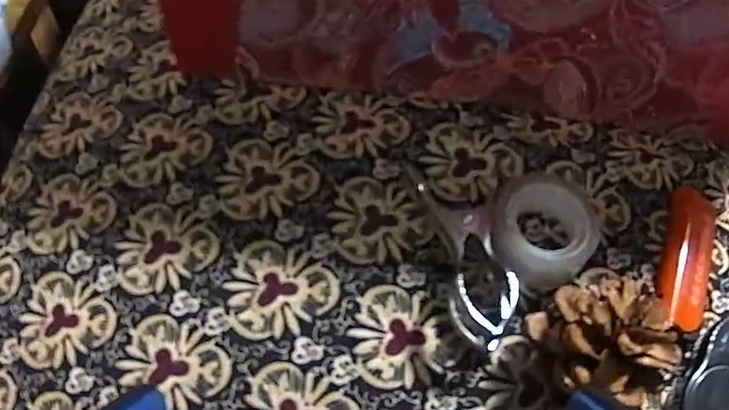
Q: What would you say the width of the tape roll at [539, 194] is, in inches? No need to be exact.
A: roughly 2 in
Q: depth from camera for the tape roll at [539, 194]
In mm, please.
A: It's about 243 mm away.
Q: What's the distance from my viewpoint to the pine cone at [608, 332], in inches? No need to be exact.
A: The pine cone at [608, 332] sits about 8 in away.
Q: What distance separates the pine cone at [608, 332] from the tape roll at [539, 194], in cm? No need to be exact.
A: approx 7 cm
